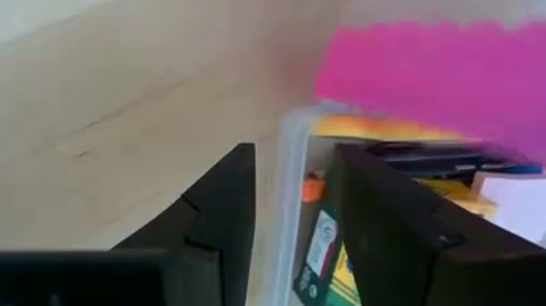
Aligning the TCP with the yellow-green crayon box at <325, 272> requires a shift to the right.
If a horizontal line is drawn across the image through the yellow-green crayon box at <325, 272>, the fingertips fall above it.
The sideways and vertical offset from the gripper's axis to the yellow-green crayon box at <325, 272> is 3 centimeters to the right and 11 centimeters down.
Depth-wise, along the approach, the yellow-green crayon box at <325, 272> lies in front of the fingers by 8 centimeters.
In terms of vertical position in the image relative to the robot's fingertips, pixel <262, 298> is further down.
